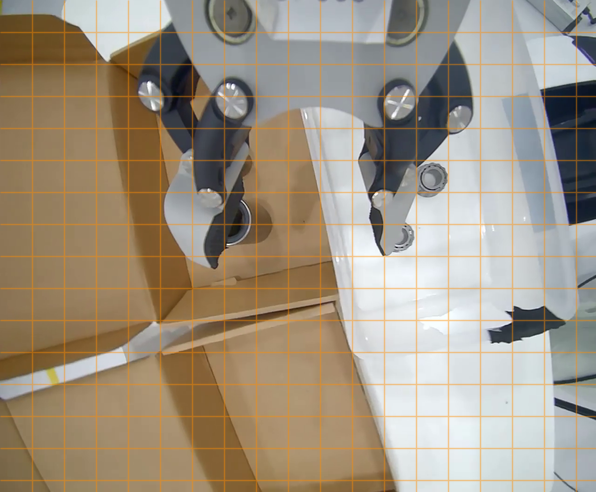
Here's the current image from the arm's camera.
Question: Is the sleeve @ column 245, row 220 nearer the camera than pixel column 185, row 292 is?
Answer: Yes.

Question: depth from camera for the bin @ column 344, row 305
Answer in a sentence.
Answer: The depth is 19.0 cm.

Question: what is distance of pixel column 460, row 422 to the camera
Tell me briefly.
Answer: Roughly 28.1 cm from the viewpoint.

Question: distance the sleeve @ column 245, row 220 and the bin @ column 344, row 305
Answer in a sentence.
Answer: I get 12.2 cm.

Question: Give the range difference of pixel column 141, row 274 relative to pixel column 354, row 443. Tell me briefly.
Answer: -5.9 cm.

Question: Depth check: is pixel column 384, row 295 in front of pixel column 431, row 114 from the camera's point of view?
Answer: No.

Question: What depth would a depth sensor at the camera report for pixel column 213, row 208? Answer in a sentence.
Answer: It's roughly 8.9 cm from the lens.

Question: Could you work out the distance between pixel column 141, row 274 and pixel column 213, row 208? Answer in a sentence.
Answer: I get 20.5 cm.

